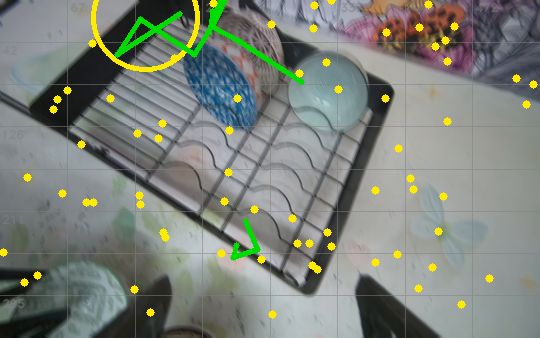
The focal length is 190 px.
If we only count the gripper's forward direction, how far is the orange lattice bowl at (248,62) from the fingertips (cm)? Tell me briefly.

19 centimeters from the fingertips.

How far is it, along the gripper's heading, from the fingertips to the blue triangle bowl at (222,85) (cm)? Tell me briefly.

Roughly 27 centimeters ahead of the tips.

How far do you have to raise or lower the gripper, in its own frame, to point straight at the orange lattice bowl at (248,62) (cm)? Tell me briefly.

Target offset 10 centimeters up.

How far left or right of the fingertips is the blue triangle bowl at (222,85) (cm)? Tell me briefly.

Close to 6 centimeters left.

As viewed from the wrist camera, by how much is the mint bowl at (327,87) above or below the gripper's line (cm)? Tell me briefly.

7 centimeters up in the wrist view.

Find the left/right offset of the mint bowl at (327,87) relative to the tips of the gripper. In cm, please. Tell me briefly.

10 centimeters right, more or less.

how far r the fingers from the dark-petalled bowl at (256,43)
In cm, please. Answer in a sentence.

Distance is 32 centimeters.

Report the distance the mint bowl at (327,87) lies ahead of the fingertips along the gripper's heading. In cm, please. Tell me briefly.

Approximately 24 centimeters.

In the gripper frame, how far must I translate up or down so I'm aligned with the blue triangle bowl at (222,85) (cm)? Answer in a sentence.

Shift 8 centimeters up to line up.

